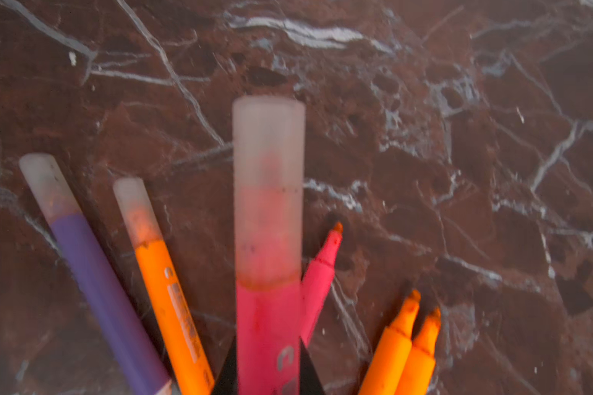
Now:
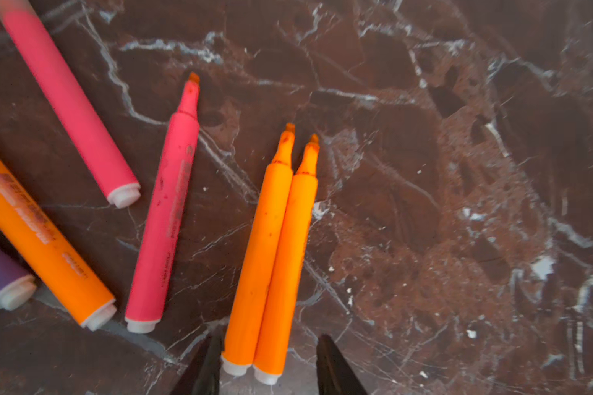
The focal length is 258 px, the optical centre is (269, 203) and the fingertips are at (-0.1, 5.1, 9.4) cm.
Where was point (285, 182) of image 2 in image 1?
[403, 355]
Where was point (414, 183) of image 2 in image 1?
[528, 381]
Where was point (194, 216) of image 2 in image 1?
[309, 357]
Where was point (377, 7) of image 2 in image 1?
[514, 183]
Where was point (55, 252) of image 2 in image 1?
[198, 371]
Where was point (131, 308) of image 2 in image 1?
out of view
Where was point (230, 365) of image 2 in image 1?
out of view
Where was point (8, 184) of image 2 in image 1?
[177, 295]
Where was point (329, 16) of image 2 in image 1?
[465, 184]
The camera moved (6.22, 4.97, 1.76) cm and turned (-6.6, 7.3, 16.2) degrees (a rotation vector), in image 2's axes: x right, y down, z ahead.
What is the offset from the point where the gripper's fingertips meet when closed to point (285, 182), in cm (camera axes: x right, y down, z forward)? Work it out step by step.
Match in image 1: (403, 355)
Lens distortion: small
With the camera's turn undone = (403, 355) rotated by (6.6, -7.3, -16.2) degrees = (387, 276)
Shift in x = 387 - 285 = 102 px
Pixels from centre = 387 - 269 = 118 px
Depth = (focal length * move right - pixels from centre * move ahead) / shift = (258 * 6.22 - 118 * 1.76) / 102 = (1604.76 - 207.68) / 102 = 1397.08 / 102 = 13.7 cm
Right of the camera = (x - centre x) * depth / focal length = (285 - 269) * 13.7 / 258 = 0.8 cm
Down from the camera = (y - centre y) * depth / focal length = (182 - 203) * 13.7 / 258 = -1.1 cm
Offset = (right, down, depth) - fingertips = (0.8, -1.1, 13.7) - (-0.1, 5.1, 9.4) = (0.9, -6.2, 4.3) cm
Would closing now pinch that exact spot? no
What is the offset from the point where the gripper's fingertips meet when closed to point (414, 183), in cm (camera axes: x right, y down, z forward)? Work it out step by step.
Match in image 1: (528, 381)
Lens distortion: small, but non-square pixels can throw off triangulation
Estimated depth: about 16.9 cm
Right of the camera = (x - centre x) * depth / focal length = (414 - 269) * 16.9 / 258 = 9.5 cm
Down from the camera = (y - centre y) * depth / focal length = (183 - 203) * 16.9 / 258 = -1.3 cm
Offset = (right, down, depth) - fingertips = (9.5, -1.3, 16.9) - (-0.1, 5.1, 9.4) = (9.6, -6.4, 7.5) cm
Would closing now pinch that exact spot? no
